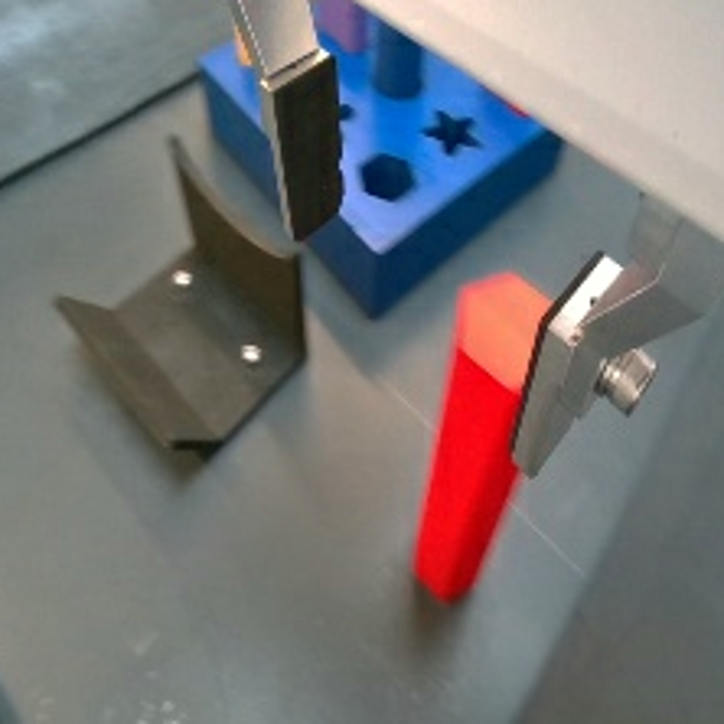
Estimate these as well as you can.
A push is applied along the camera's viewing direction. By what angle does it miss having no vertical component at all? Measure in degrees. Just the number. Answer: 50
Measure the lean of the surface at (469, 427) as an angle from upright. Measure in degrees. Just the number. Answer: 0
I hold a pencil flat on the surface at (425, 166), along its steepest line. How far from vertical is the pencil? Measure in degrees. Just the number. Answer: 90
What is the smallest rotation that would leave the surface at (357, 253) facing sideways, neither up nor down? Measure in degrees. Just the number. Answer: 0
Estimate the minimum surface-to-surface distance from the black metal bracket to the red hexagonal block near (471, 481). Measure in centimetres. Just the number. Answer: 12
